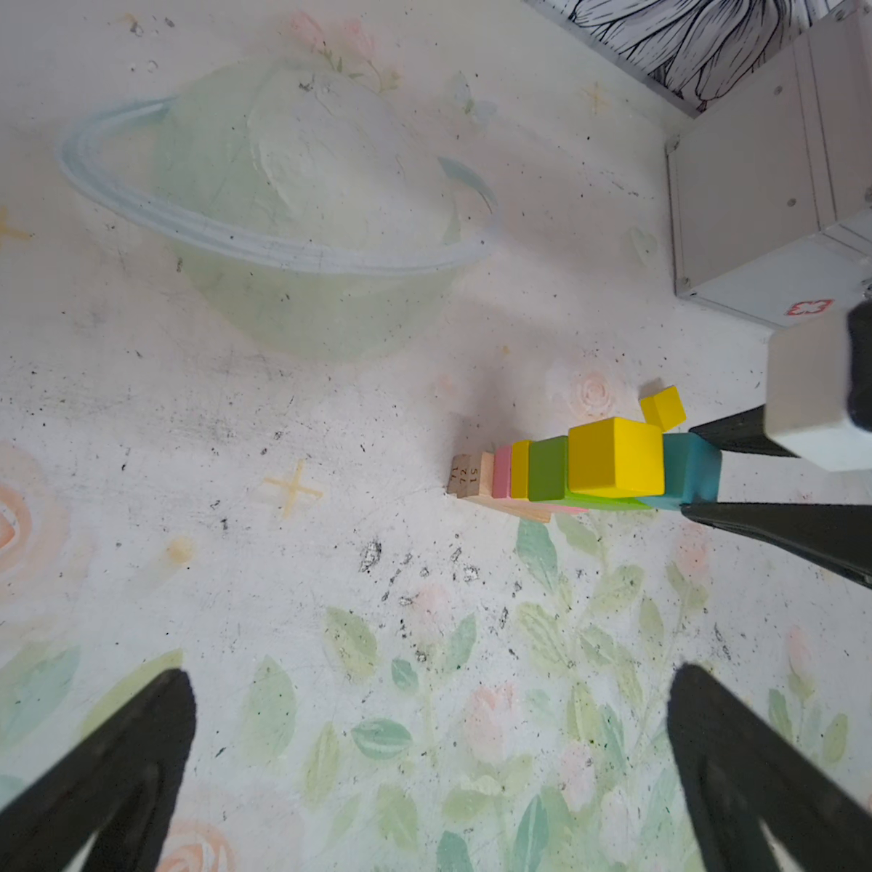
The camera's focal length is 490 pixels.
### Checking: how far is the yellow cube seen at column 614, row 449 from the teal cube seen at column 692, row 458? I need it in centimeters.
~4 centimeters

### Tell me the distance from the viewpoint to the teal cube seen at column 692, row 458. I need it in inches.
I'd estimate 9 inches.

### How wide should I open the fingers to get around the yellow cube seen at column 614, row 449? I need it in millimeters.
Something like 41 millimeters.

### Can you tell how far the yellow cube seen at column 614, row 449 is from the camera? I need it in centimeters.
Estimated at 21 centimeters.

